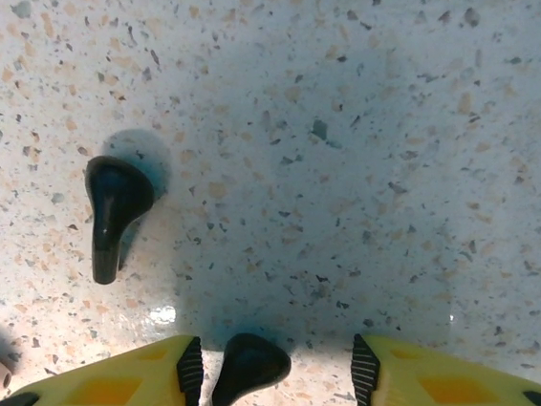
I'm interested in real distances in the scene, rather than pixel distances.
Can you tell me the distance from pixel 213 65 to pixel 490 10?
5.5 cm

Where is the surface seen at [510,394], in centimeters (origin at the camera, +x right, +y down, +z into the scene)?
(3.9, 3.1, 6.0)

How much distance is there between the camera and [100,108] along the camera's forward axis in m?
0.087

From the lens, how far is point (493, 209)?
0.079 meters

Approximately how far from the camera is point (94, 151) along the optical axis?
0.090 metres

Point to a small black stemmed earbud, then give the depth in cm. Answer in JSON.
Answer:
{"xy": [248, 363], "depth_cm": 8.6}

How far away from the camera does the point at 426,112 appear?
3.01 inches

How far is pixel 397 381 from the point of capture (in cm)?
6.4

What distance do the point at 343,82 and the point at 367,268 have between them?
42mm

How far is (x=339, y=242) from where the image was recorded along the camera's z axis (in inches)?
3.37

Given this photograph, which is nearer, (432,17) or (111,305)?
(432,17)

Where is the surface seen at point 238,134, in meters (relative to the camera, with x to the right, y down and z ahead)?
(-0.007, -0.015, 0.083)

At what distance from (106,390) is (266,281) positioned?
0.133 ft

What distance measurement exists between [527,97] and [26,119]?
111 millimetres

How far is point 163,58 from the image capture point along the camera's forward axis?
0.082 metres

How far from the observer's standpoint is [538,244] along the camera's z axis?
0.079m

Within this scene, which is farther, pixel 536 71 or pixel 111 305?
pixel 111 305
